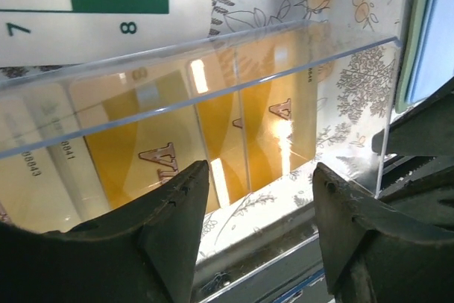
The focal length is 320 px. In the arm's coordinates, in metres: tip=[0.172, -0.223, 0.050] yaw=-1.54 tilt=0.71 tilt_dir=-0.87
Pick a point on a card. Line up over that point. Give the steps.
Card: pixel (10, 190)
Spot straight below the gripper: (234, 147)
Offset right in the picture ≈ -0.093 m
Offset up in the picture ≈ 0.011 m, after correcting for the viewing angle (in raw pixels, the point is below the landing spot)
Picture right, in the arm's axes = (cos(yaw), sin(yaw)) = (cos(-1.54), sin(-1.54)) = (0.031, -1.000)
Picture up, in the arm's axes = (-sin(yaw), cos(yaw)) = (1.000, 0.031)
Move = offset right × picture right + offset up × picture up = -0.093 × (0.031, -1.000) + 0.011 × (1.000, 0.031) = (0.008, 0.093) m
Goal = tip + move = (0.172, -0.223) + (0.008, 0.093) = (0.180, -0.130) m
Length of the move = √(0.008² + 0.093²) = 0.093 m
Lined up before the move (within 0.02 m)? 0.093 ≥ 0.02, so no
